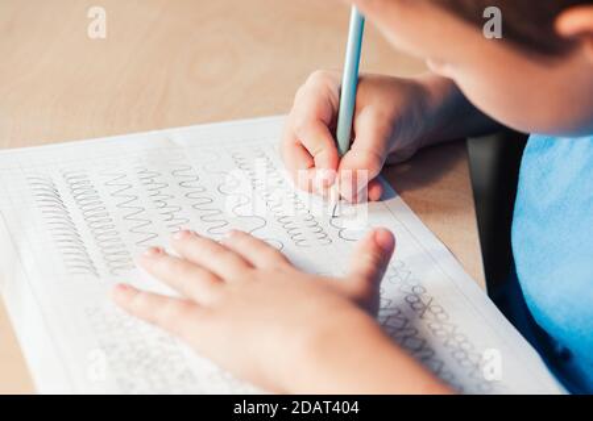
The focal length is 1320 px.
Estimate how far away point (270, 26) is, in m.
0.71
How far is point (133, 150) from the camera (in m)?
0.60
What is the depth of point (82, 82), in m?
0.65
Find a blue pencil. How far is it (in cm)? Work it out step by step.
Pixel: (349, 82)
Endpoints: (341, 155), (357, 9)
Apparent size = sqrt((357 - 341)**2 + (155 - 9)**2) = 147 px
Real size ~ 6.5 cm
Distance = focal length * real size / apparent size = 1320 * 6.5 / 147 = 58.4 cm
